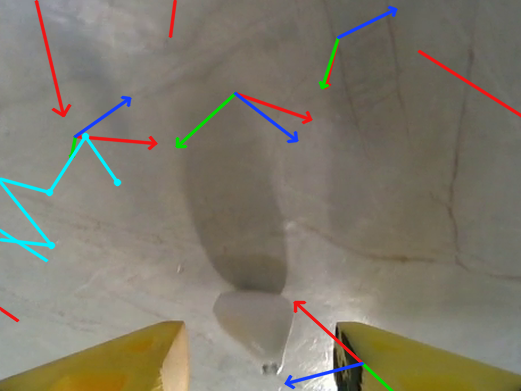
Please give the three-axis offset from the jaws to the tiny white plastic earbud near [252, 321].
Left 0.1 cm, up 0.1 cm, forward 0.6 cm.
